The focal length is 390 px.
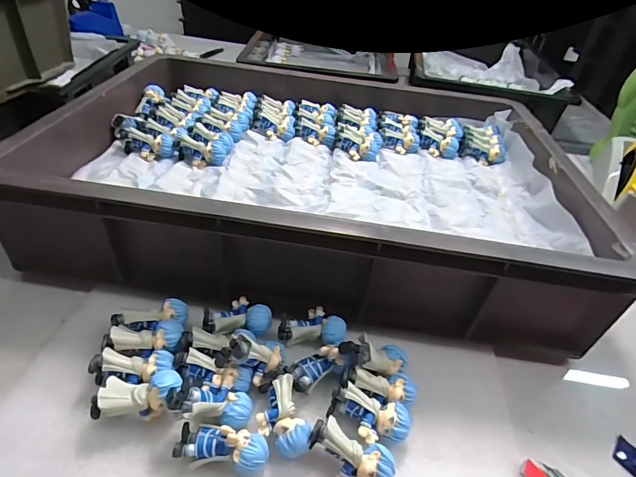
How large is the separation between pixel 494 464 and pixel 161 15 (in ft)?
7.87

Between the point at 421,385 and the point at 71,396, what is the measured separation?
0.965 feet

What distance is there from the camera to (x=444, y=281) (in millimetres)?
374

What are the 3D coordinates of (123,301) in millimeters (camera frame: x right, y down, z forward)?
(-197, 63, 390)

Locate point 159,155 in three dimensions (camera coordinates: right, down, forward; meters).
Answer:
(-0.200, -0.105, 0.485)

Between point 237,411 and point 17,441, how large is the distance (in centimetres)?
16.2

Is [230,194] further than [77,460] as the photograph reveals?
Yes

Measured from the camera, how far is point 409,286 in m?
0.38

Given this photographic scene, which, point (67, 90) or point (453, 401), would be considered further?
point (67, 90)

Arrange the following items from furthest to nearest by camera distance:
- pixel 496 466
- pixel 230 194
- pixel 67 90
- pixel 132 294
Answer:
pixel 67 90 > pixel 230 194 > pixel 132 294 > pixel 496 466

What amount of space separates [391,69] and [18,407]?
37.20 inches

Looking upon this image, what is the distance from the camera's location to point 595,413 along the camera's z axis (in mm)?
352

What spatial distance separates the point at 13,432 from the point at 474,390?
1.231ft

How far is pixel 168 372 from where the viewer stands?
0.979 feet

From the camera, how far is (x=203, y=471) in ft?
0.91

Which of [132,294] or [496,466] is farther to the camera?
[132,294]

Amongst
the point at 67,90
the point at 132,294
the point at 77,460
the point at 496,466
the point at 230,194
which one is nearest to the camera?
the point at 77,460

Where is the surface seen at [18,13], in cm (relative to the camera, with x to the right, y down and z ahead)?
(-33.0, -24.8, 42.1)

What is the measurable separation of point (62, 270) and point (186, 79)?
0.37m

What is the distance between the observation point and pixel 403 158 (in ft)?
1.85

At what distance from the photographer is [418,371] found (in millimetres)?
361

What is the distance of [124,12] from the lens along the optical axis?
1.92 m

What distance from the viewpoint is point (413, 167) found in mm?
545
